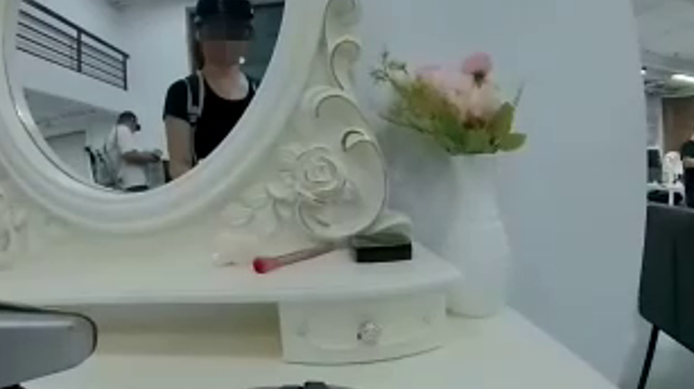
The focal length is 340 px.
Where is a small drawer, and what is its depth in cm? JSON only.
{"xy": [405, 324], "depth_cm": 32.0}
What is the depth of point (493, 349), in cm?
31.8
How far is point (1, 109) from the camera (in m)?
0.398
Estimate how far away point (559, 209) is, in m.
0.482
